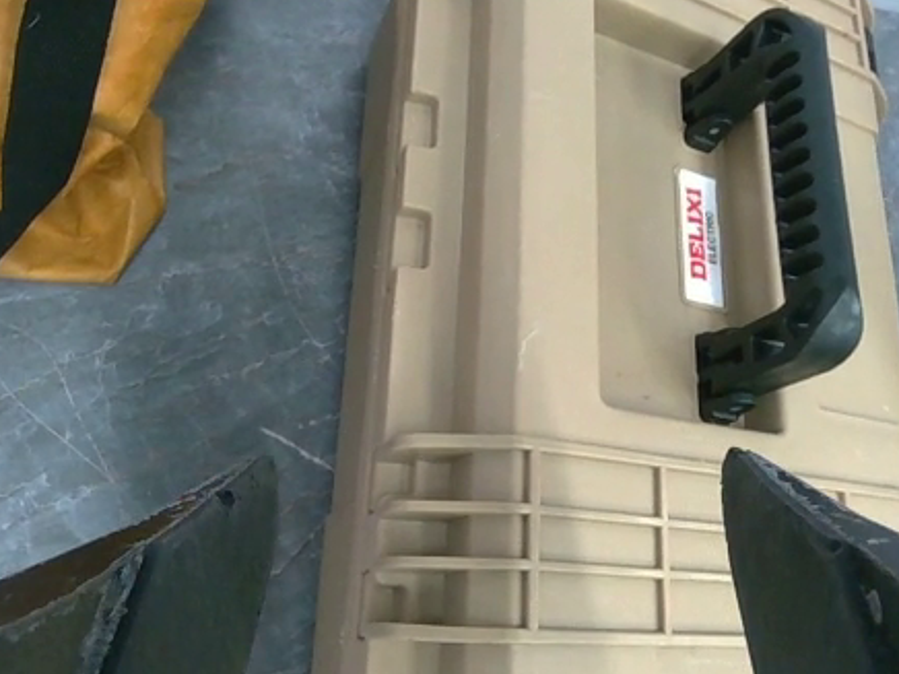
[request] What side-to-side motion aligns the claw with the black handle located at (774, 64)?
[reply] Something like 10.1 cm right.
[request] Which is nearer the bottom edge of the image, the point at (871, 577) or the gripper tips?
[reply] The point at (871, 577) is nearer the bottom of the image than the gripper tips.
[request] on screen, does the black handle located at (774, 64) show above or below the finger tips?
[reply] In the picture, the black handle located at (774, 64) is above the finger tips.
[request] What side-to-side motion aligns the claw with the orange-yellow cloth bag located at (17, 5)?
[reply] Something like 17.5 cm left.
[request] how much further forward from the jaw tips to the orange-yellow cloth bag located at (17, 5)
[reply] 20.6 cm more.
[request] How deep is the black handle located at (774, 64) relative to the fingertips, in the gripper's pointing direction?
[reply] 19.6 cm forward.
